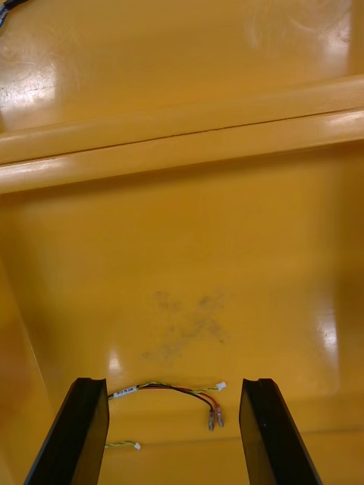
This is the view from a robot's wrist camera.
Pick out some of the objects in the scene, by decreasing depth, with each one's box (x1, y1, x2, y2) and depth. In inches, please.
- wire cable with connectors: [105, 440, 141, 450]; 11.8 in
- wire cable with connectors: [108, 382, 226, 431]; 11.1 in
- yellow plastic bin: [0, 0, 364, 485]; 8.8 in

